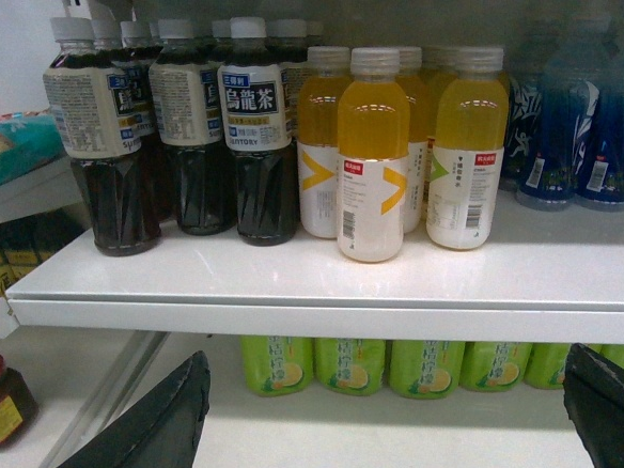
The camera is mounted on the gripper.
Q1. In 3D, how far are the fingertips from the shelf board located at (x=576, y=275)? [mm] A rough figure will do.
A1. 365 mm

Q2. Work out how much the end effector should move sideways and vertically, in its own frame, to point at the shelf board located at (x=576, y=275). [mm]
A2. 205 mm to the right and 138 mm down

